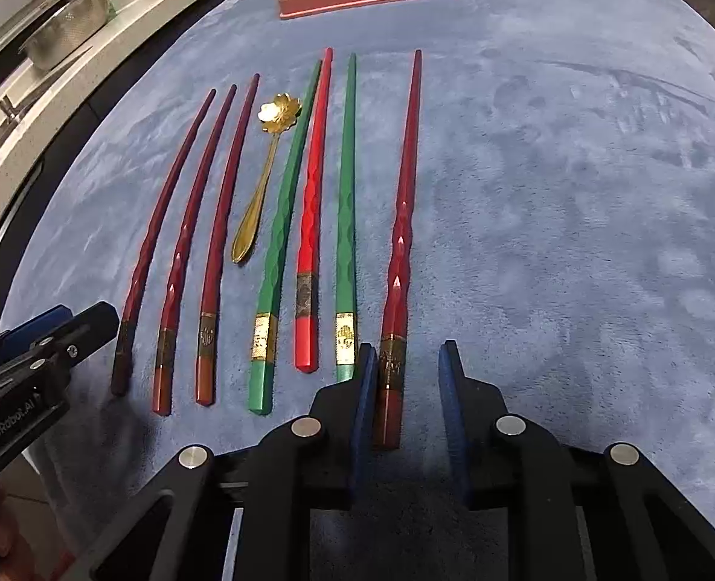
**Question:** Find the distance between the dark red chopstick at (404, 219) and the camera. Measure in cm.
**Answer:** Roughly 15.7 centimetres from the viewpoint.

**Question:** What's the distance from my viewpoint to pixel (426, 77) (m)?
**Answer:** Close to 0.204 metres.

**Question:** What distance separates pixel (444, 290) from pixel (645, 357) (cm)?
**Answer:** About 8.2 centimetres apart.

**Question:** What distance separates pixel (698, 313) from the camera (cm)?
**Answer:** About 10.2 centimetres from the camera.

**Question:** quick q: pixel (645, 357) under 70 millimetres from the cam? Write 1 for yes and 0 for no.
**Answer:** 0

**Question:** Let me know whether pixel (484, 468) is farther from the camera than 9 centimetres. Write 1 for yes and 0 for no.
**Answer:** 0

